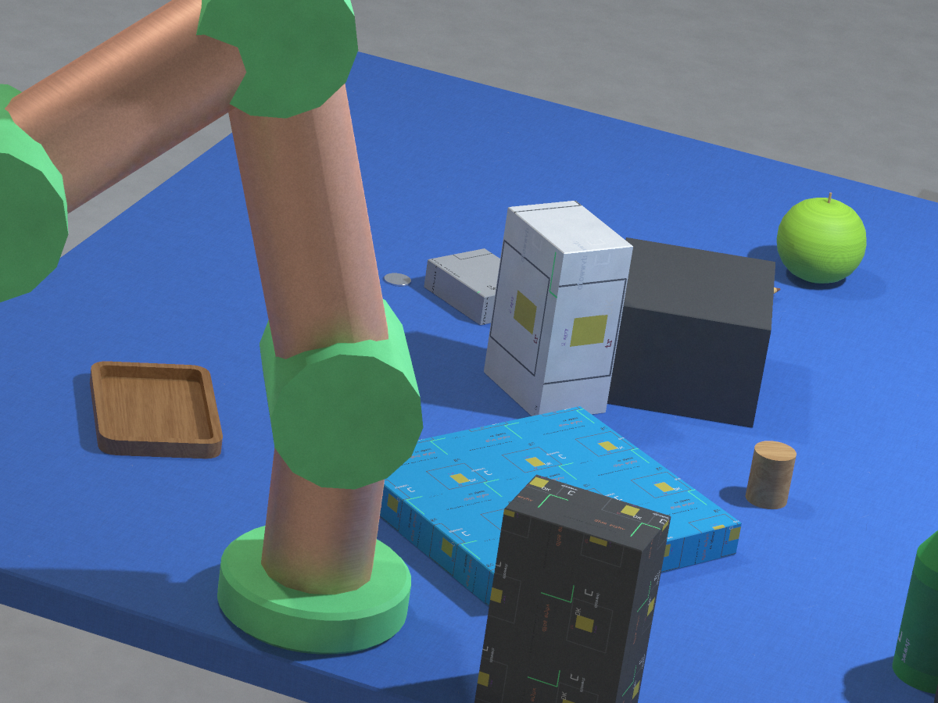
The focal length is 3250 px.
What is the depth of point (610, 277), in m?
2.70
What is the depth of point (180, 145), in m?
5.02
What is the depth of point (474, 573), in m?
2.45
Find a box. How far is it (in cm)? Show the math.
Position in the image: (557, 308)
Edges: (542, 413), (574, 201)
Span in pixels = √((574 - 542)² + (413 - 201)²) = 214 px
Real span ≈ 18.4 cm
Distance = focal length × real span / span in pixels = 3250 × 18.4 / 214 = 279.4 cm
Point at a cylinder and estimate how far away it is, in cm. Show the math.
Position in the image: (771, 475)
Edges: (764, 507), (777, 441)
Span in pixels = √((777 - 764)² + (507 - 441)²) = 67 px
Real span ≈ 5.5 cm
Distance = focal length × real span / span in pixels = 3250 × 5.5 / 67 = 266.8 cm
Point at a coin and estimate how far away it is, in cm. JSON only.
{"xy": [397, 280], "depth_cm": 294.9}
